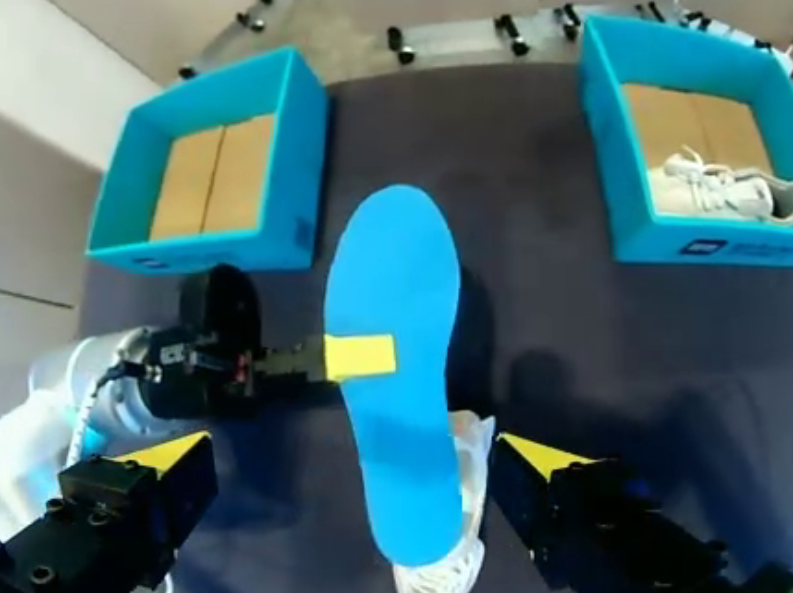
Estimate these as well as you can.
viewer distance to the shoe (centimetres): 31.8
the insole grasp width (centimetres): 6.8
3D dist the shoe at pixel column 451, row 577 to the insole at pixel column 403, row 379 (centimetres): 26.8
